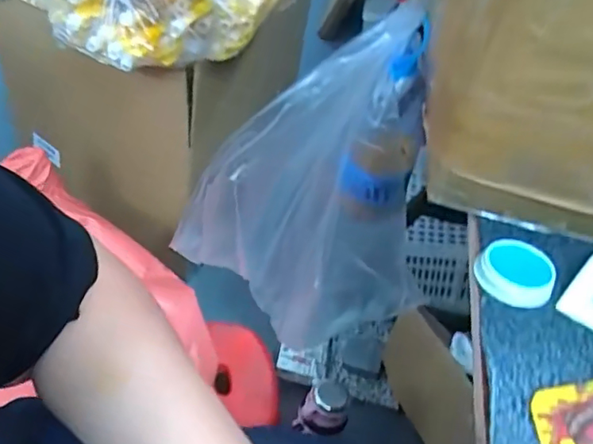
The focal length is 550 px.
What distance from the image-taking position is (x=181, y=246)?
0.92 meters

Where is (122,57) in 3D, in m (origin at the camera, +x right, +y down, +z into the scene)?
(-0.280, -0.264, 0.867)

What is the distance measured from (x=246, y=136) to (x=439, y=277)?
2.167 feet

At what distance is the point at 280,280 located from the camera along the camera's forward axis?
1014 mm

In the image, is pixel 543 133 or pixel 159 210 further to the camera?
pixel 159 210

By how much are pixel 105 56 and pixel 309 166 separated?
38.5cm

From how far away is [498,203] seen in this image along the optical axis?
0.54 meters

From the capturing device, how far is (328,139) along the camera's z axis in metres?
0.76

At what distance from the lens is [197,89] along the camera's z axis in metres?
1.00

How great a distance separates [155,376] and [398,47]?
47.7 cm

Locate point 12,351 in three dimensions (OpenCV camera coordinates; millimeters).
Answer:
(-173, 79, 315)

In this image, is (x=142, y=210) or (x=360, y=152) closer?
(x=360, y=152)

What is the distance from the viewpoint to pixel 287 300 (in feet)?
3.38

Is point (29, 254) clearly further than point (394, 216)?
No

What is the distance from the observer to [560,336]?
1.504 feet

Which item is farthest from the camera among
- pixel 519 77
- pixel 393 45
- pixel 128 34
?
pixel 128 34

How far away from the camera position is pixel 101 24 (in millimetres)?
853

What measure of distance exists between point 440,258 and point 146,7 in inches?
30.23

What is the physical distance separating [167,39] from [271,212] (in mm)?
322

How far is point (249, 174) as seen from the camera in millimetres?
815

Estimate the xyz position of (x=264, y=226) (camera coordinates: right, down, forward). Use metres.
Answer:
(-0.054, 0.007, 0.900)

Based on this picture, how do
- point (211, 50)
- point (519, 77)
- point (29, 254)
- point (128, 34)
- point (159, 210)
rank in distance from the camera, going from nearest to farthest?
1. point (29, 254)
2. point (519, 77)
3. point (128, 34)
4. point (211, 50)
5. point (159, 210)

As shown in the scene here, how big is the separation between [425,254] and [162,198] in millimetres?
599
